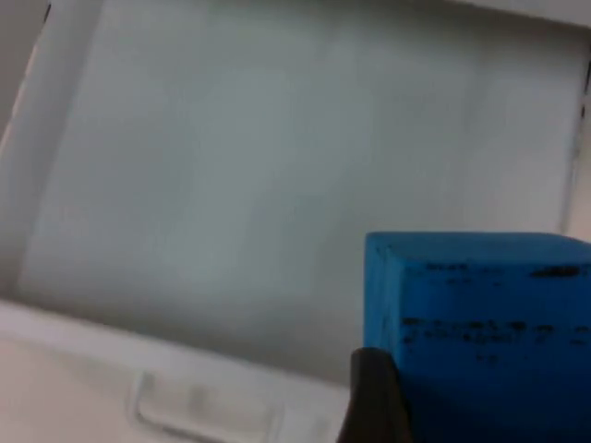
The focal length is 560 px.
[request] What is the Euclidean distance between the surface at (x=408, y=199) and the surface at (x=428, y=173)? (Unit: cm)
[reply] 2.0cm
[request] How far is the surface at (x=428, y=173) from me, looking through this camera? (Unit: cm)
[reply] 31.5cm
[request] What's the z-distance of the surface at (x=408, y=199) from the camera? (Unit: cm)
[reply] 31.0cm
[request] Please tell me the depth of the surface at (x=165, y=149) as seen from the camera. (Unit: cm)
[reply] 32.0cm
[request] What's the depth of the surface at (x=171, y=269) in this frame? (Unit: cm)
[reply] 29.8cm
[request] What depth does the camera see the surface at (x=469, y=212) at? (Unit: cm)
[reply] 30.6cm
